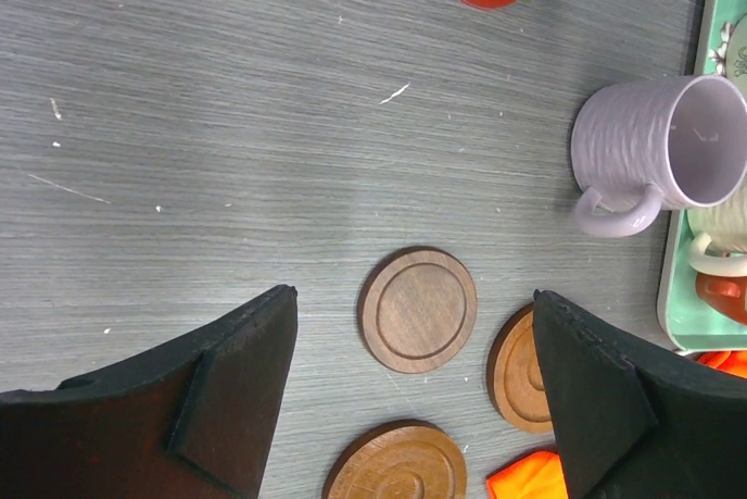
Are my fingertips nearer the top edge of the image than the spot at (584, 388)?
yes

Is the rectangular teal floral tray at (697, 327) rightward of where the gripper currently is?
yes

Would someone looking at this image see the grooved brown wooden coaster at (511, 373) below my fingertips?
yes

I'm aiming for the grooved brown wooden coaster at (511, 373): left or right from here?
right

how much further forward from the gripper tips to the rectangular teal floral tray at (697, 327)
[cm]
approximately 14.9cm

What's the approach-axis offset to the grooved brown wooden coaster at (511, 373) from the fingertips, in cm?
approximately 7.4cm

